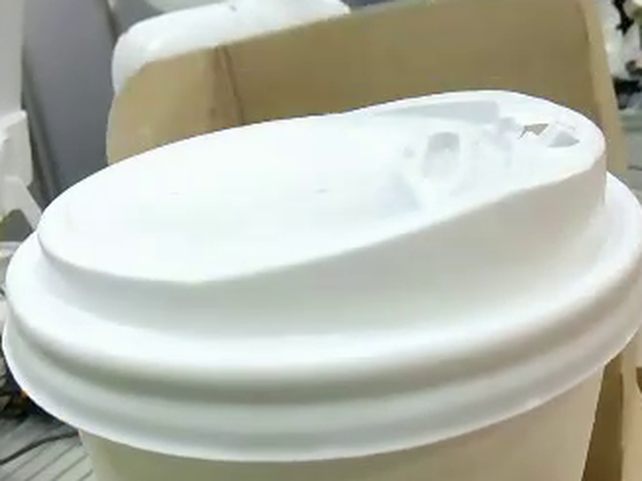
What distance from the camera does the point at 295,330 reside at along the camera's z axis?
0.07 m

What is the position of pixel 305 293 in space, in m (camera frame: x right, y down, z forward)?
(-0.001, 0.005, 0.066)

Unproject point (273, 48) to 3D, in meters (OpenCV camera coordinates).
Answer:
(-0.011, -0.044, 0.158)

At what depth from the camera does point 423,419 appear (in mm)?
64

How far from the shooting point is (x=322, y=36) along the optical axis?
154 millimetres

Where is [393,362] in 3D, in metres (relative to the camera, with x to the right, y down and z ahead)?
(0.007, 0.011, 0.063)

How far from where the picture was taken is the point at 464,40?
145 millimetres

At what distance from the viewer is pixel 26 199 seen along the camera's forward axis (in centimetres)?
99.8

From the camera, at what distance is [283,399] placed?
0.211 ft

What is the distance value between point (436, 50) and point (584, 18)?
0.03 metres

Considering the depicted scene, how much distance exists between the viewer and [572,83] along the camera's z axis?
0.462 ft

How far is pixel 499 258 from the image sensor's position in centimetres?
6.9

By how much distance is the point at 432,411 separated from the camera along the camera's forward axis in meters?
0.06
